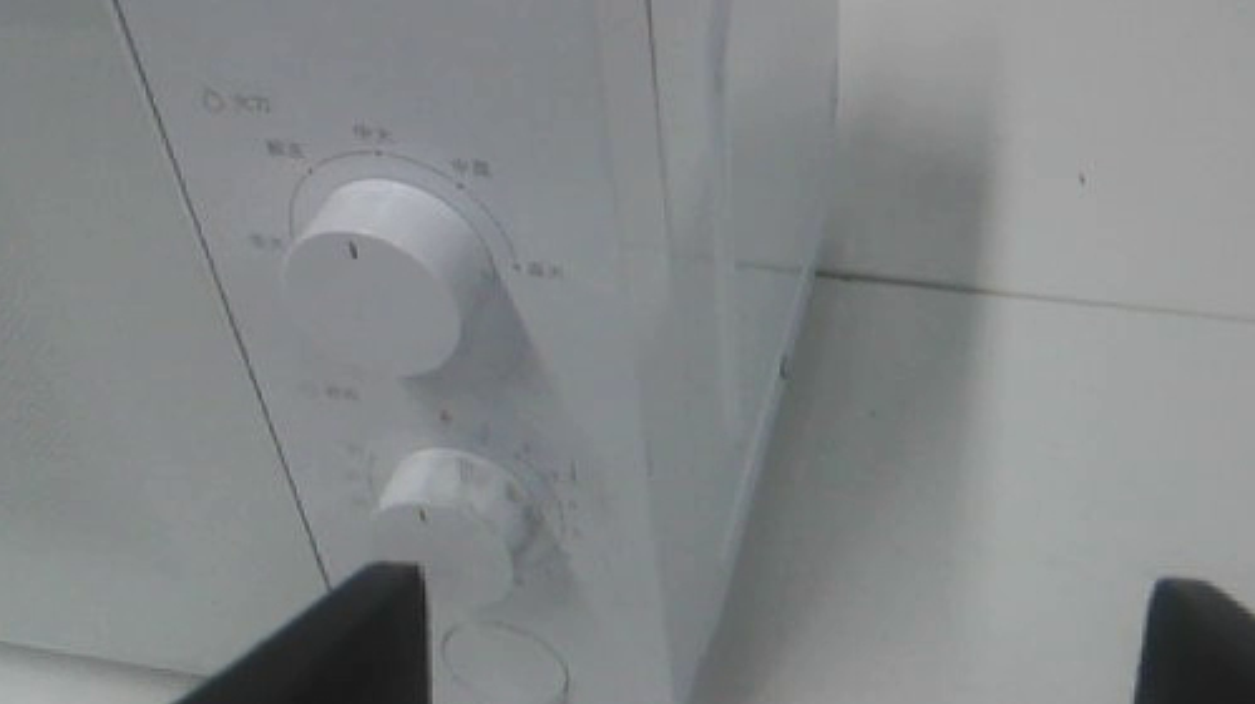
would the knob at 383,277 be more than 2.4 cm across yep
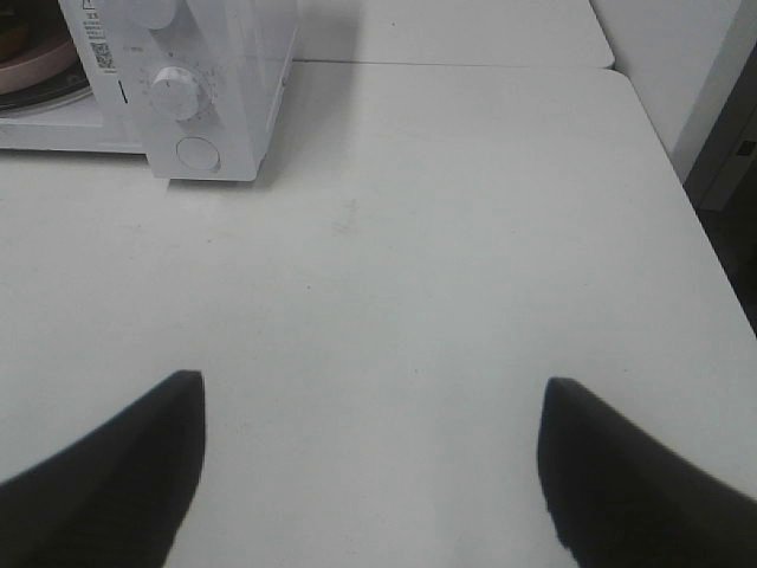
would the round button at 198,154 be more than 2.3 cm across yep
